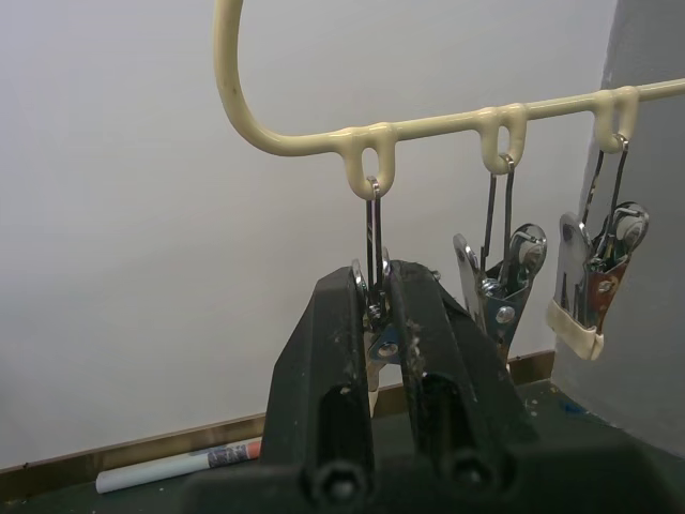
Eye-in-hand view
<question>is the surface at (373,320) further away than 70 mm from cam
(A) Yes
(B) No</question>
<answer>A</answer>
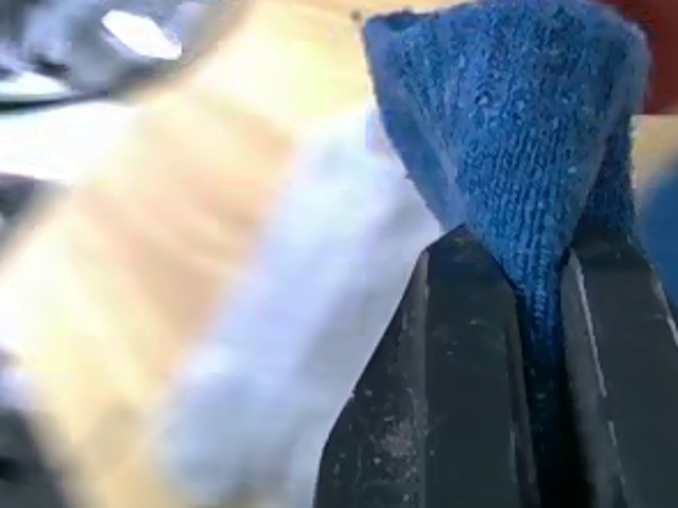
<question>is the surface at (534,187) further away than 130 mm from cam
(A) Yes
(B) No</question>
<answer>B</answer>
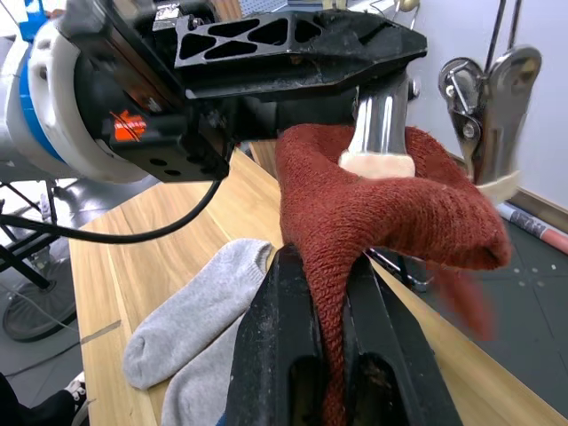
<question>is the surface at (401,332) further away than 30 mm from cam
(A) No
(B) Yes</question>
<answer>B</answer>
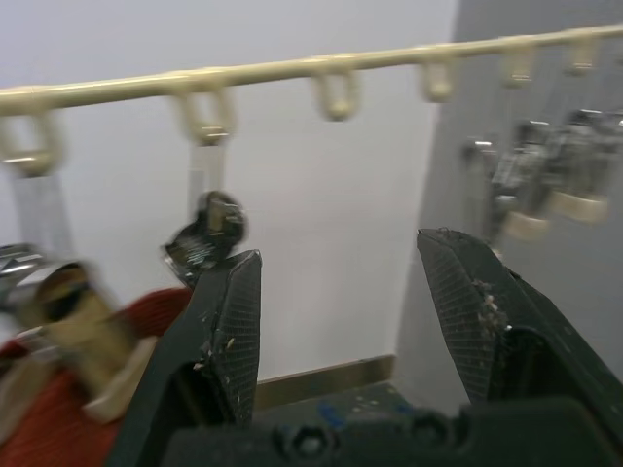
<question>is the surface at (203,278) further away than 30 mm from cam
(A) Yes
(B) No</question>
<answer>A</answer>
